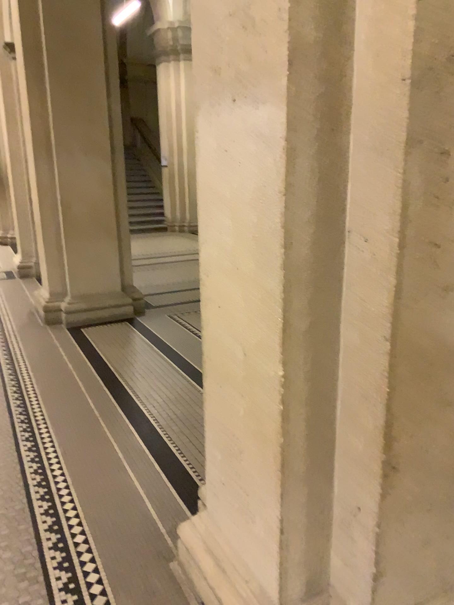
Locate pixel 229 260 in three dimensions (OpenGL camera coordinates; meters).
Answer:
(0.01, 0.11, -1.49)

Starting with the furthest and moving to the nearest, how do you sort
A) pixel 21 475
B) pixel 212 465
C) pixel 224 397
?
pixel 21 475 > pixel 212 465 > pixel 224 397

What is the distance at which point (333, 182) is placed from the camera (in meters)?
1.25

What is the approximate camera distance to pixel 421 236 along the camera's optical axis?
3.85 ft

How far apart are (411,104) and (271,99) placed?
31cm

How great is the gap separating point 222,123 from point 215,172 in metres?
0.15

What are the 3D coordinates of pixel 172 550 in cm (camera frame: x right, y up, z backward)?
(-22, -107, -210)

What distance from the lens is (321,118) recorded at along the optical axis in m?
1.19

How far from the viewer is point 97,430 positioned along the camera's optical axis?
3.11m

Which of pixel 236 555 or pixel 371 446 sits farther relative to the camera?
pixel 236 555

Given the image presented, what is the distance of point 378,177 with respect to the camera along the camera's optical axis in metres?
1.16

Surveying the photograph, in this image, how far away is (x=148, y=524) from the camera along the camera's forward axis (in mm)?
2270

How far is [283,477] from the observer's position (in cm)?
140

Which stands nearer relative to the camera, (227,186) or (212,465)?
(227,186)

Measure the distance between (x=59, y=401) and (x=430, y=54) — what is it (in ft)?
10.3

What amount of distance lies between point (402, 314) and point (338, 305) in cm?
18

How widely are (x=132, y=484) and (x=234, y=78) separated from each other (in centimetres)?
205

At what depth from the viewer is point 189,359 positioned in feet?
14.0

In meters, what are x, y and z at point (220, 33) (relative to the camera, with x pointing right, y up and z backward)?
(-0.02, 0.71, -1.35)

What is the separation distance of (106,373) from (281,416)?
2.84m

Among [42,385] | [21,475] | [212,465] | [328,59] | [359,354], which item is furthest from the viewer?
[42,385]

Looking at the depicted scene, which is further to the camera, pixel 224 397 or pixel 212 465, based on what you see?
pixel 212 465

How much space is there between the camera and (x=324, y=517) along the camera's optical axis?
58.7 inches
